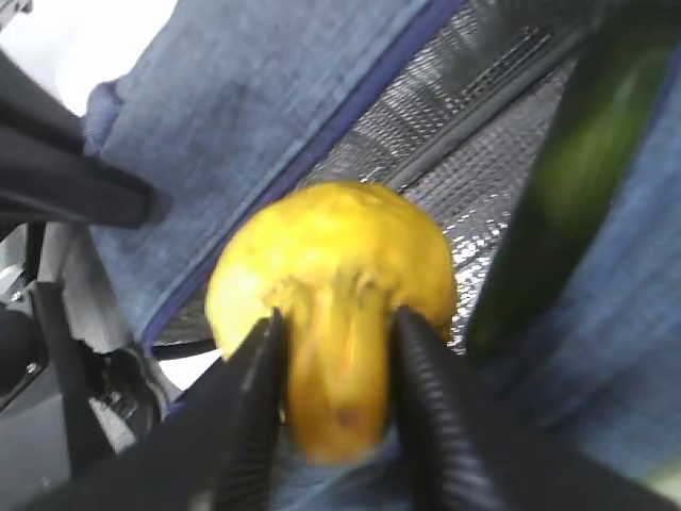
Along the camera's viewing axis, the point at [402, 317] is 11 centimeters out.
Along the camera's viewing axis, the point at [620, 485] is 6 centimeters out.
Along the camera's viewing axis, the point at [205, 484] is 6 centimeters out.
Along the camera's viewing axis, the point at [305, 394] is 9 centimeters out.
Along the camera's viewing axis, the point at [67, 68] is 62 centimeters out.
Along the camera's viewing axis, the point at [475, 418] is 8 centimeters out.
